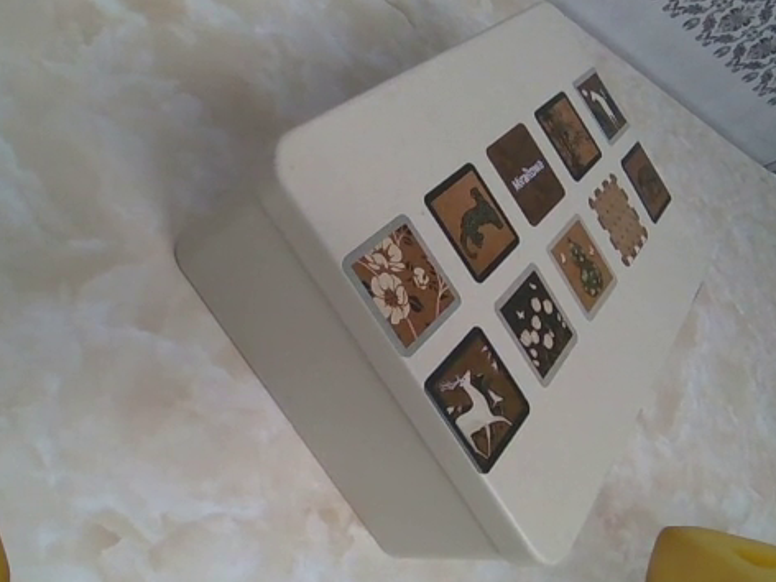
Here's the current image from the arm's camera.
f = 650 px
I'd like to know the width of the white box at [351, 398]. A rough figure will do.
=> About 17 centimetres, judging by the image.
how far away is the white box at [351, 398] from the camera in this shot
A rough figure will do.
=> It's about 24 centimetres away.
